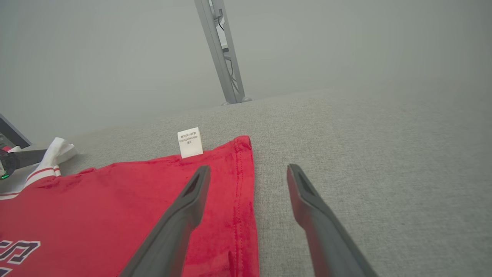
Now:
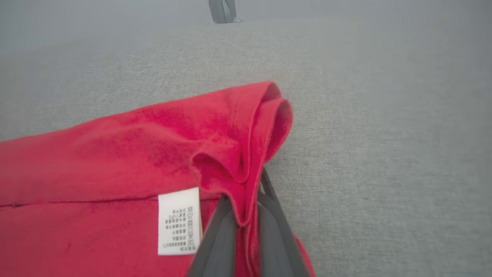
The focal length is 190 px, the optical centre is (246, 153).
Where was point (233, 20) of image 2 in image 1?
[242, 100]
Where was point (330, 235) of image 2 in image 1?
[382, 261]
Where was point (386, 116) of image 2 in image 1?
[397, 155]
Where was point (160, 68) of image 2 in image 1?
hidden
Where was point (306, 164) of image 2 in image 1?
[342, 200]
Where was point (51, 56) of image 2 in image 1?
[101, 138]
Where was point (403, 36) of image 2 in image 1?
[390, 94]
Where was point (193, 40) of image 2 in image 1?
[221, 116]
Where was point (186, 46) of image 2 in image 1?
[216, 121]
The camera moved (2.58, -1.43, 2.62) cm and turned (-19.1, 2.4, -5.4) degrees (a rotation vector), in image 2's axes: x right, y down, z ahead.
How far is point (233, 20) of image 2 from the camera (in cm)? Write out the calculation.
In image 1: (242, 100)
Lens distortion: small
With the camera's turn undone = (242, 100) rotated by (19.1, -2.4, 5.4) degrees = (242, 21)
Disparity in x = 242 - 233 = 9 px, too small to triangulate
Depth by eye ≈ 54.6 cm
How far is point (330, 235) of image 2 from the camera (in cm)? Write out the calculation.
In image 1: (382, 261)
Lens distortion: small
With the camera's turn undone = (382, 261) rotated by (19.1, -2.4, 5.4) degrees = (348, 196)
Disparity in y = 196 - 235 = -39 px
Pixels from centre = 196 - 153 = 43 px
Depth = (focal length · move down - pixels from centre · move ahead) / disparity = (190 · (-1.43) - 43 · 2.62) / (-39) = (-271.7 - 112.66) / (-39) = -384.36 / (-39) = 9.9 cm
